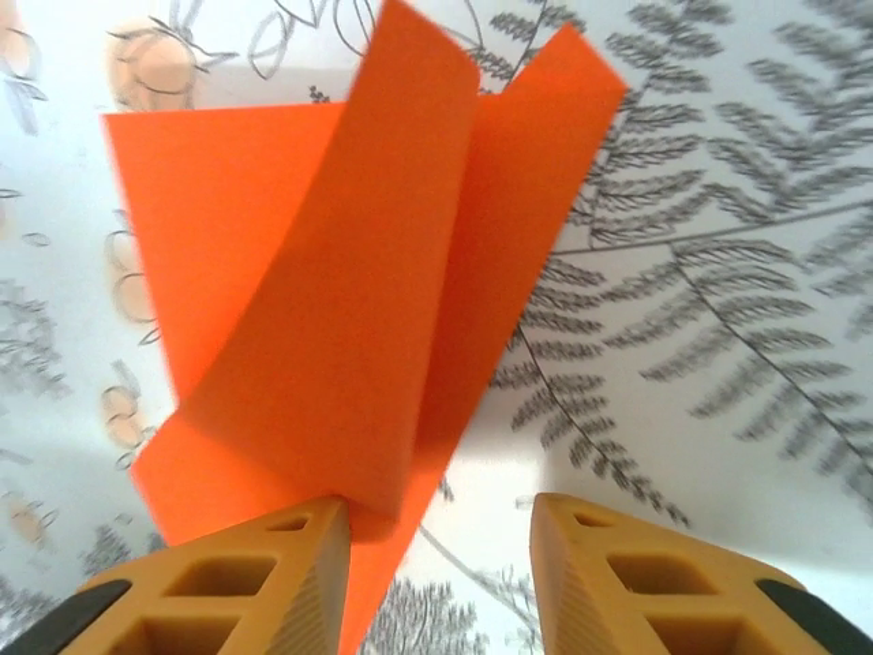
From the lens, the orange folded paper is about 92 millimetres away.
